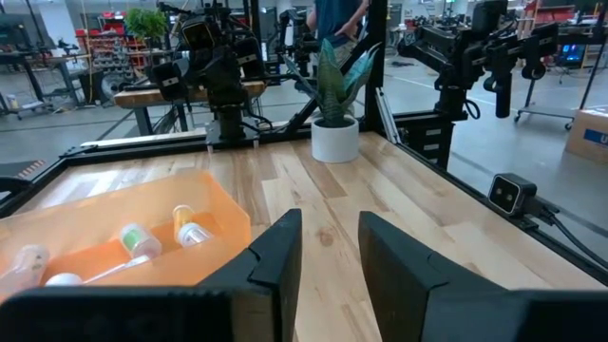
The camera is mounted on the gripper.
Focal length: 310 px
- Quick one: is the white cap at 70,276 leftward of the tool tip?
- yes
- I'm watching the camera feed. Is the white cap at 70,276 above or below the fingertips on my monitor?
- below
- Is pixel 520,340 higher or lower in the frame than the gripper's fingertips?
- lower
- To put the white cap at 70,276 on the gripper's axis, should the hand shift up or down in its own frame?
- down
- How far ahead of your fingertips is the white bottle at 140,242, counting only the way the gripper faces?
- approx. 22.1 cm
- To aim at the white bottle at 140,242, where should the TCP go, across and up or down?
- left 21.1 cm, down 14.9 cm
